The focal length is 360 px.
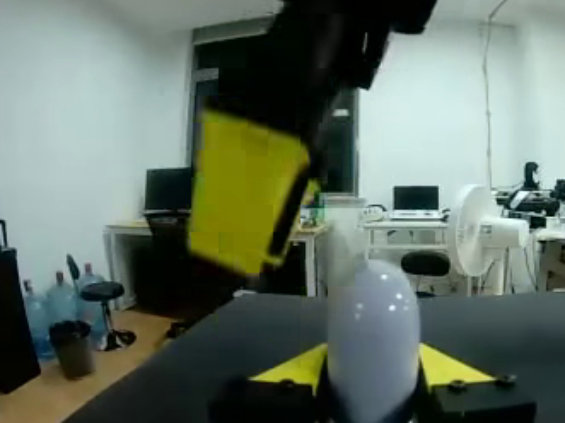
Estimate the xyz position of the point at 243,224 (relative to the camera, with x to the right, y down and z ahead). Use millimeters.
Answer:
(-11, 3, 95)

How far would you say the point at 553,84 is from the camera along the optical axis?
2.136m

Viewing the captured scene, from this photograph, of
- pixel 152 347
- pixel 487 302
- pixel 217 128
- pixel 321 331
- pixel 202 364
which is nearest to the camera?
pixel 217 128

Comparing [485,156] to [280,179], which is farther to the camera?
[485,156]

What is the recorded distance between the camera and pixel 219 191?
0.309ft

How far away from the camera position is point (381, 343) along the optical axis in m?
0.078

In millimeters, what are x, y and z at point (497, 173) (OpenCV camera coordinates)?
(1652, -309, 2419)

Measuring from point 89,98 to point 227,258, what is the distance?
110.39 inches

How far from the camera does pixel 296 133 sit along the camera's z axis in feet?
0.281

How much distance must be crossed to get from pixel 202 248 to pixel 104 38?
303.1cm

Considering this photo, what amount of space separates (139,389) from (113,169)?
2645 millimetres

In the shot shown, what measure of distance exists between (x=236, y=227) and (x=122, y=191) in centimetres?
296.4

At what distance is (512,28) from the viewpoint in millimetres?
2291

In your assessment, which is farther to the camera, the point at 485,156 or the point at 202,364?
the point at 485,156

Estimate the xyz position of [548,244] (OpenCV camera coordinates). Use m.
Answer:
(1.284, 0.169, 1.398)

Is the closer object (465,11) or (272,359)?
(272,359)

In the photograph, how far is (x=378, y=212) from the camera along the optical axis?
233.3 centimetres

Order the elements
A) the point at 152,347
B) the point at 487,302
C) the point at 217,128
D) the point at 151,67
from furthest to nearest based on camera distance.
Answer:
the point at 151,67 → the point at 152,347 → the point at 487,302 → the point at 217,128

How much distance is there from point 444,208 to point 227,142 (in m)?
2.789

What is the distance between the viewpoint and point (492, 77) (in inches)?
94.29

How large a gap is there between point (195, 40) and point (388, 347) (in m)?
3.687

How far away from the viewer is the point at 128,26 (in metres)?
2.607

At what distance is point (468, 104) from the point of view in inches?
97.71
